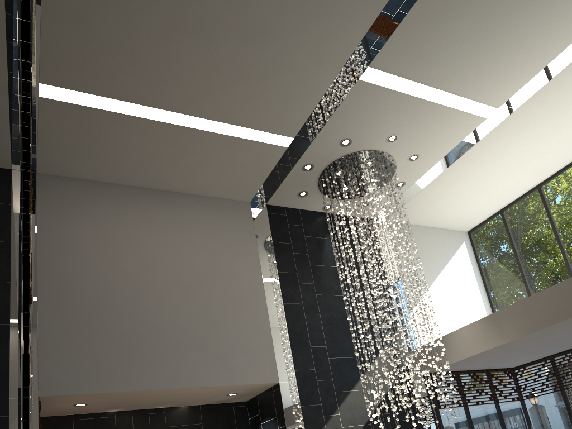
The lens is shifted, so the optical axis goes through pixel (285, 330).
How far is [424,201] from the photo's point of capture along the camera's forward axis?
9084 mm

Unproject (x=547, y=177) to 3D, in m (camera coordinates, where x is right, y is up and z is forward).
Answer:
(4.88, 2.84, 8.98)

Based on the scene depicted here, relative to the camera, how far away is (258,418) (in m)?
7.84

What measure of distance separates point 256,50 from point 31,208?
3.57 meters

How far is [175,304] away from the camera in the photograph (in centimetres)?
688

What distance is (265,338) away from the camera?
24.2ft

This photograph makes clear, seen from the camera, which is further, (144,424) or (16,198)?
(144,424)

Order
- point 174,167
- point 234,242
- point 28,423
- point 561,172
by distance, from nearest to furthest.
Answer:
point 28,423 → point 174,167 → point 234,242 → point 561,172

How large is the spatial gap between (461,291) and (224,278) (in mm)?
5145

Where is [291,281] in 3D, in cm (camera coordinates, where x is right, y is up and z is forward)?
(10, 81, 797)

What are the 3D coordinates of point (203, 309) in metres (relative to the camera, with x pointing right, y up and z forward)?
(-1.22, 0.31, 7.06)

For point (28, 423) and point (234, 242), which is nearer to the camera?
point (28, 423)

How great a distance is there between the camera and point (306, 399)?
24.0ft

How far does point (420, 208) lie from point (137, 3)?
621cm

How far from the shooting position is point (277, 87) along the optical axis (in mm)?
5897

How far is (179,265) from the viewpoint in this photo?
713 centimetres

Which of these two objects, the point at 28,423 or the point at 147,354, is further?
the point at 147,354

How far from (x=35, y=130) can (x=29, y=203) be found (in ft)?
3.21

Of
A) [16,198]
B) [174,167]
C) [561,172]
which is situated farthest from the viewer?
[561,172]

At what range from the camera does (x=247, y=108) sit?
6.13m

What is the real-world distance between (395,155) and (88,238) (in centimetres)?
478

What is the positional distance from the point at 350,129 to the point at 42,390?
5.34 m

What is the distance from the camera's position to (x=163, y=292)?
6863 mm
